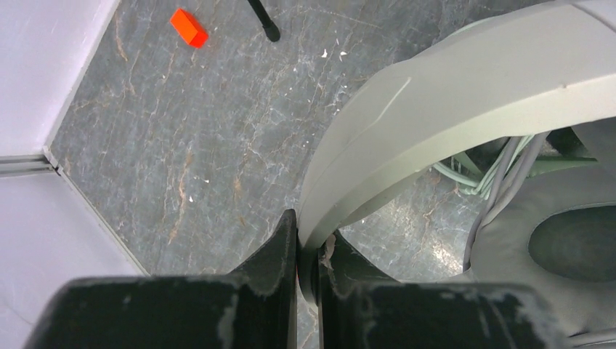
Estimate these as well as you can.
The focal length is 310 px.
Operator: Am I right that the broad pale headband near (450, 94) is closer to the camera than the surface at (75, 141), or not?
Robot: yes
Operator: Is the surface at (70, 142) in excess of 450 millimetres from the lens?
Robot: yes
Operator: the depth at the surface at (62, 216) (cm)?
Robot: 63.4
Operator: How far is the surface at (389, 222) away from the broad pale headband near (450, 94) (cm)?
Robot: 35.5
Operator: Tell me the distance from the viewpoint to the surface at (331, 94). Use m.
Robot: 0.419
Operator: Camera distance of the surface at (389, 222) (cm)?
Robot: 41.2
